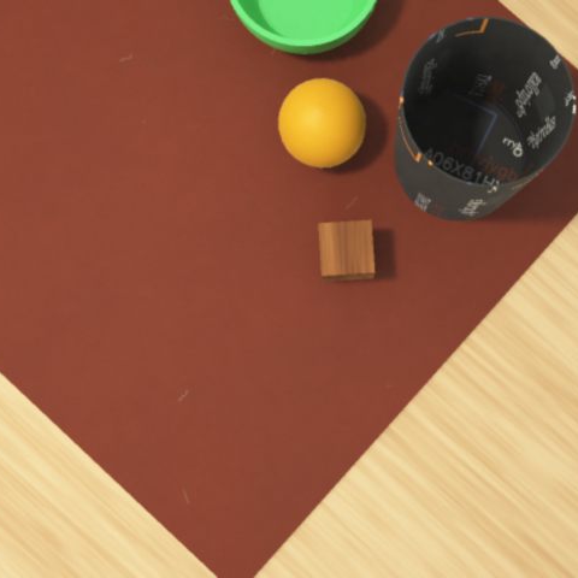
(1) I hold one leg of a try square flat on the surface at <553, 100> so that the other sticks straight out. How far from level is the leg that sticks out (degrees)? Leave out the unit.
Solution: 1
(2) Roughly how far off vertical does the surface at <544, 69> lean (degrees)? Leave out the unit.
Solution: 1
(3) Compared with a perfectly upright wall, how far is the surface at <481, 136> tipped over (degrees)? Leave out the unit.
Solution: 90
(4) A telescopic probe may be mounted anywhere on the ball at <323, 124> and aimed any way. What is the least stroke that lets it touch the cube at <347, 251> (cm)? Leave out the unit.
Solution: 4
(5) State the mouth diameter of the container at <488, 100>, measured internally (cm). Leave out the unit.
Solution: 9
